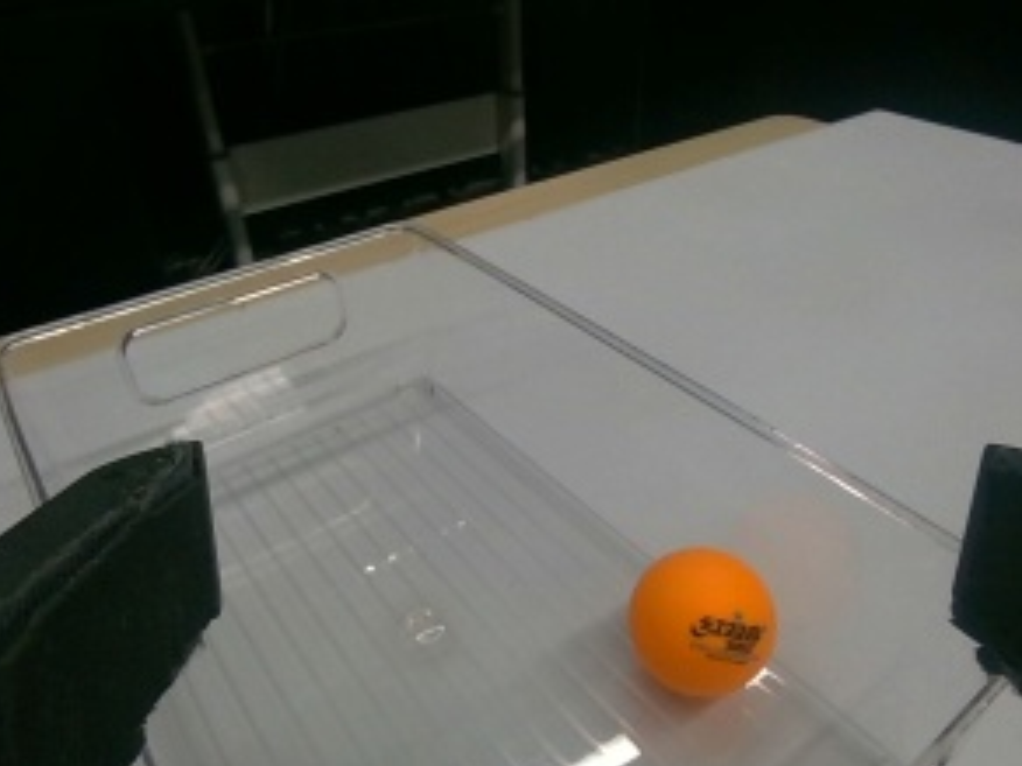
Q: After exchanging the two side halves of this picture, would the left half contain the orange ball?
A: yes
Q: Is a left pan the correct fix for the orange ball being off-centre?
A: no
